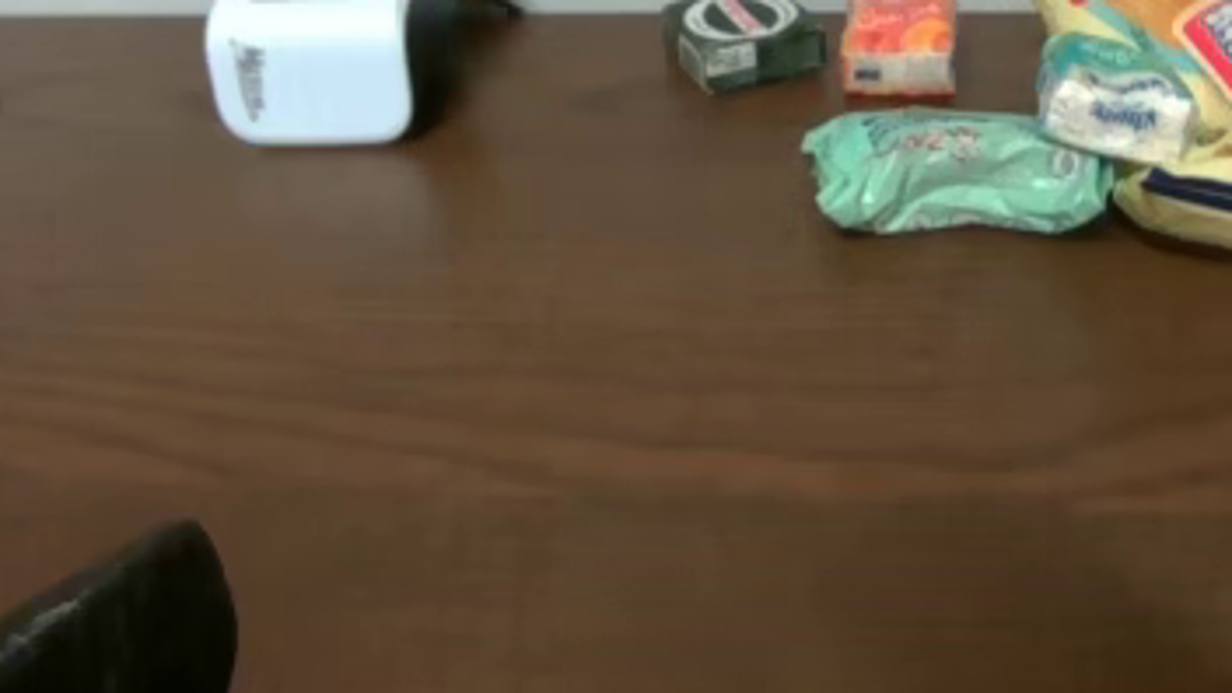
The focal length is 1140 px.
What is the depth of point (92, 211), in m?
0.464
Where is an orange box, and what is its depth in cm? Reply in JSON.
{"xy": [901, 36], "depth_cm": 50.2}
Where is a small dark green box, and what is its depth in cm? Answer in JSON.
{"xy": [743, 36], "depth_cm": 52.0}
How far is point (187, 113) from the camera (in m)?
0.535
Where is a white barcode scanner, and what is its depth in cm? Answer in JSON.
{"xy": [334, 12], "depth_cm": 47.2}
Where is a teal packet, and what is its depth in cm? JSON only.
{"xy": [922, 169], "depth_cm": 41.3}
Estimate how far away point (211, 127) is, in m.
0.521
